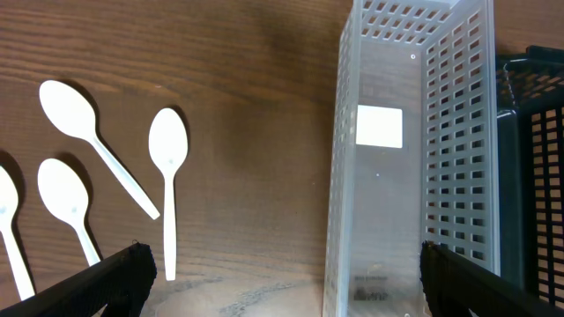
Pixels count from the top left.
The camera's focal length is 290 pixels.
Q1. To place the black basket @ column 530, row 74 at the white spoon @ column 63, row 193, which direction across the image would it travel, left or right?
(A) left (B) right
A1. A

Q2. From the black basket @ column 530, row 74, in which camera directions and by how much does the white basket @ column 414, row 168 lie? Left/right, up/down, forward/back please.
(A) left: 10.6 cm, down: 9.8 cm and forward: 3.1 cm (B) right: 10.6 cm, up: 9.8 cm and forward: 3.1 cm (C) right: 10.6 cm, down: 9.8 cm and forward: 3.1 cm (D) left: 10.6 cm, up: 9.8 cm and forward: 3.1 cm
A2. A

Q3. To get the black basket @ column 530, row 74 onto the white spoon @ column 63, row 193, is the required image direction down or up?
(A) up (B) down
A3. B

